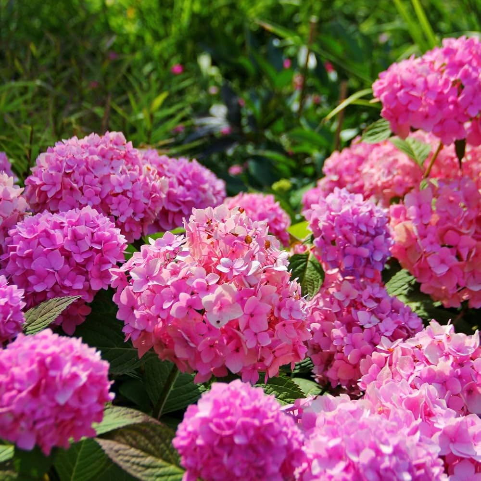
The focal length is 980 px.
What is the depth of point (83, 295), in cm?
85.0
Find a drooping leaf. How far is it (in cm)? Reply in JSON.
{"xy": [46, 313], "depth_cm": 81.2}
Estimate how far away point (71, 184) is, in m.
0.933
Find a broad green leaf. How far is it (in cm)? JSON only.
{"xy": [120, 419], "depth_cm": 74.5}
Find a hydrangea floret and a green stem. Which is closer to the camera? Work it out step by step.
Hydrangea floret: pixel (213, 297), depth ~ 75.4 cm
Green stem: pixel (165, 392), depth ~ 83.6 cm
Compare the depths: 75.4 < 83.6
Answer: hydrangea floret
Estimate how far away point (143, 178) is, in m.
0.958
